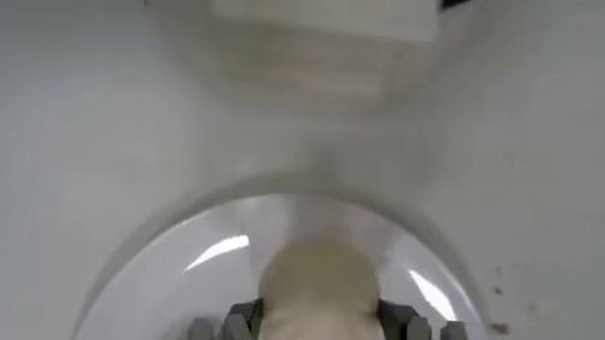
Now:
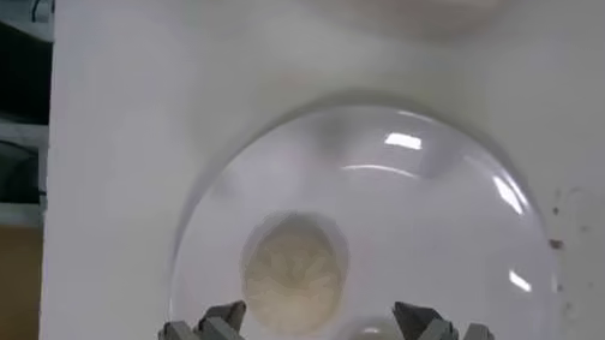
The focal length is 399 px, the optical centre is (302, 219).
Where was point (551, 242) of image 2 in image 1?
[495, 327]
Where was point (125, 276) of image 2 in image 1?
out of view
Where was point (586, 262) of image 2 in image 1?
out of view
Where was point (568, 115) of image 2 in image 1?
[500, 187]
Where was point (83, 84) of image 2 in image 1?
out of view
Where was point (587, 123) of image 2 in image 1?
[521, 194]
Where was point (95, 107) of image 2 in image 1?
out of view
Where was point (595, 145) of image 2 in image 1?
[532, 217]
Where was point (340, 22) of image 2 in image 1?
[252, 102]
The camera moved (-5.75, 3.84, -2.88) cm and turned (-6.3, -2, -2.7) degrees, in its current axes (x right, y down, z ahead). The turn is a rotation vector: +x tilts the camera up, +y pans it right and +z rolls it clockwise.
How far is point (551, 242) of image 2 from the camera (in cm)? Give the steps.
Match in image 1: (495, 327)
Lens distortion: small
Corrected for the turn = (495, 327) rotated by (6.3, 2, 2.7) degrees = (503, 292)
Shift in y = 292 - 242 = 50 px
Pixels from centre = 292 - 219 = 73 px
Depth = (focal length · move down - pixels from centre · move ahead) / shift = (399 · 3.84 - 73 · (-2.88)) / 50 = (1532.16 - (-210.24)) / 50 = 1742.4 / 50 = 34.8 cm
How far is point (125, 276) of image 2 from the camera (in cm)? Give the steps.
Match in image 1: out of view, so can't triangulate
Depth ≈ 33.1 cm
